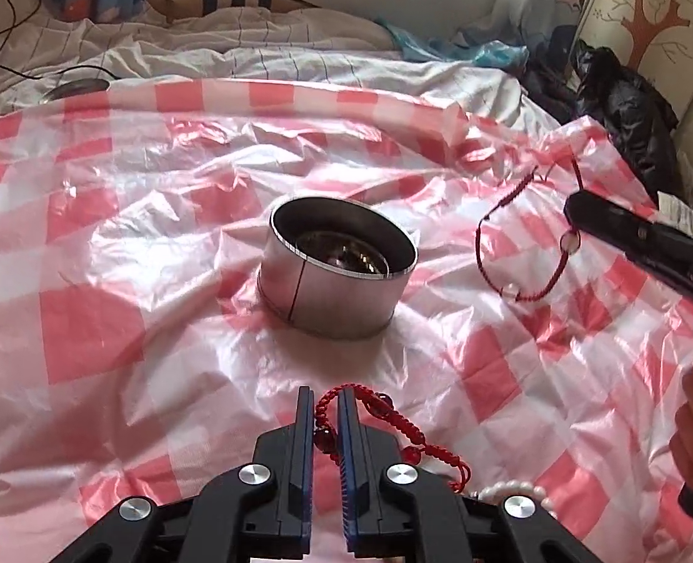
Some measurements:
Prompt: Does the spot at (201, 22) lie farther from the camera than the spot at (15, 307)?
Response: yes

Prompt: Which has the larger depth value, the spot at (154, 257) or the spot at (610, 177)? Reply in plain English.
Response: The spot at (610, 177), it's more distant.

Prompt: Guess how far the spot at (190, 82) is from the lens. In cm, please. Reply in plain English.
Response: Roughly 39.2 centimetres.

